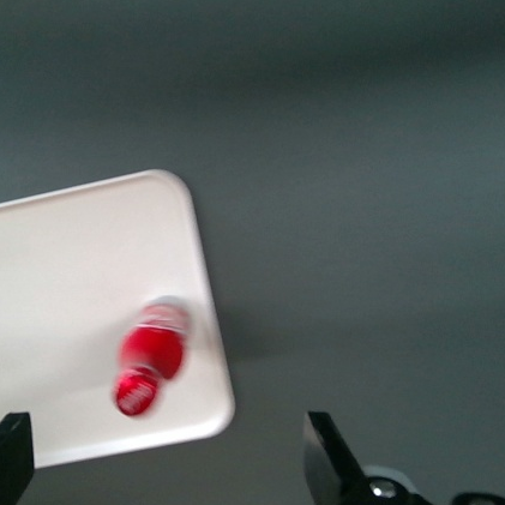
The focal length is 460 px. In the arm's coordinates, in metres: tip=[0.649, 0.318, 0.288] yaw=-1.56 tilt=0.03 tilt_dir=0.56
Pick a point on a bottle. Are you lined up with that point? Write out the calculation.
Bottle: pixel (151, 354)
Spot straight below the gripper: (188, 287)
Error right in the picture ≈ -0.021 m
Error up in the picture ≈ -0.025 m
Picture right, in the arm's axes = (cos(yaw), sin(yaw)) = (cos(-1.56), sin(-1.56)) = (0.011, -1.000)
Picture up, in the arm's axes = (-sin(yaw), cos(yaw)) = (1.000, 0.011)
Move = error right × picture right + error up × picture up = -0.021 × (0.011, -1.000) + (-0.025) × (1.000, 0.011) = (-0.025, 0.021) m
Goal = tip + move = (0.649, 0.318) + (-0.025, 0.021) = (0.624, 0.339) m
Distance to move = √((-0.025)² + 0.021²) = 0.033 m
Lined up (within 0.02 m)? 0.033 ≥ 0.02, so no
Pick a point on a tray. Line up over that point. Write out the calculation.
Tray: pixel (14, 298)
Spot straight below the gripper: (188, 287)
Error right in the picture ≈ -0.167 m
Error up in the picture ≈ -0.007 m
Picture right, in the arm's axes = (cos(yaw), sin(yaw)) = (cos(-1.56), sin(-1.56)) = (0.011, -1.000)
Picture up, in the arm's axes = (-sin(yaw), cos(yaw)) = (1.000, 0.011)
Move = error right × picture right + error up × picture up = -0.167 × (0.011, -1.000) + (-0.007) × (1.000, 0.011) = (-0.009, 0.167) m
Goal = tip + move = (0.649, 0.318) + (-0.009, 0.167) = (0.640, 0.485) m
Distance to move = √((-0.009)² + 0.167²) = 0.167 m
Already lined up (within 0.02 m)? 0.167 ≥ 0.02, so no
